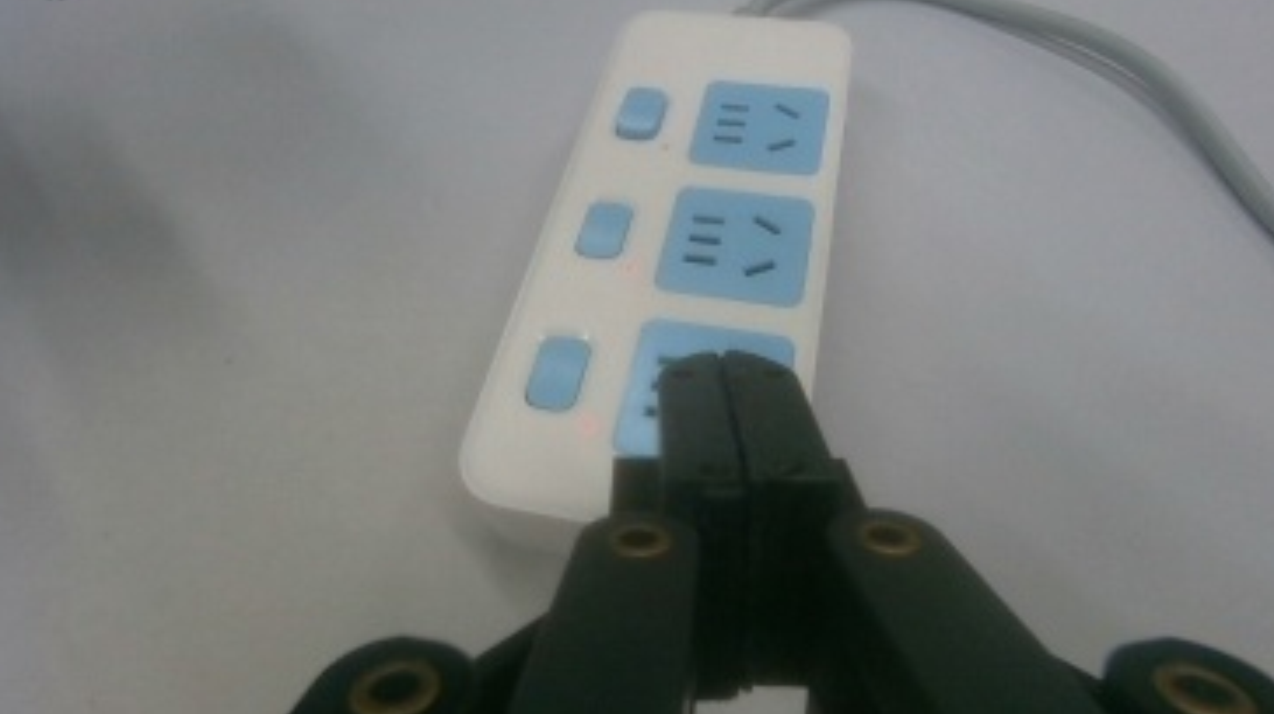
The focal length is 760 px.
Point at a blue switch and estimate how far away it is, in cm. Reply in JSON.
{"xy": [565, 355], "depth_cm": 16.9}
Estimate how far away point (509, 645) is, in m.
0.068
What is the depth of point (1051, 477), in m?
0.178
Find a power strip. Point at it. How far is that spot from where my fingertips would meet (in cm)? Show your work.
Where the fingertips would meet: pixel (712, 422), depth ≈ 11.2 cm
Power strip: pixel (684, 250), depth ≈ 18.2 cm
Ahead = object depth − fingertip depth = 18.2 − 11.2 = 7.0 cm
Right of the fingertips ≈ -0.1 cm
Down from the fingertips ≈ -3.6 cm
Straight-line distance = √(ahead² + right² + down²) = √(7.0² + (-0.1)² + (-3.6)²) = 7.9 cm
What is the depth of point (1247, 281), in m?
0.203
